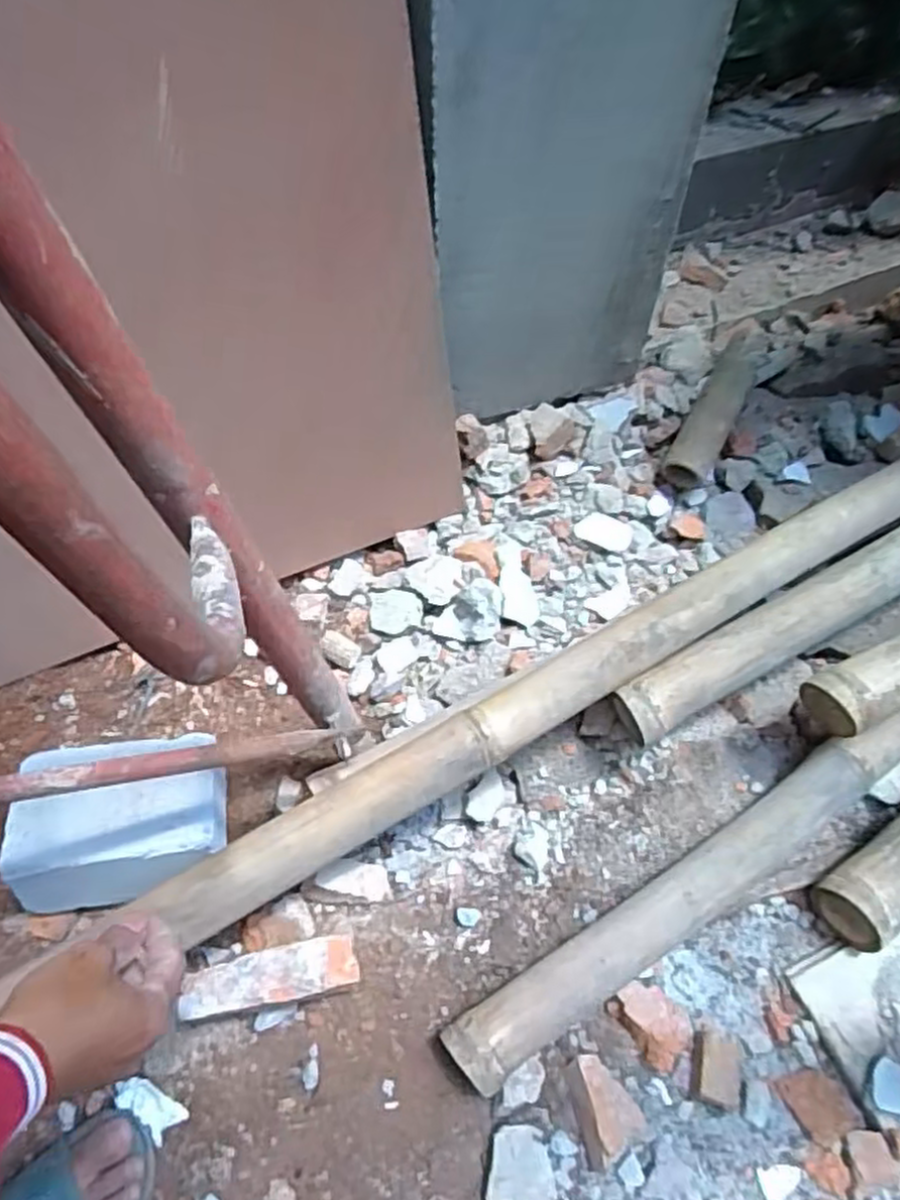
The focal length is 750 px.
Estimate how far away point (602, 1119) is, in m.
0.674
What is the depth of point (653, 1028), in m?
0.713
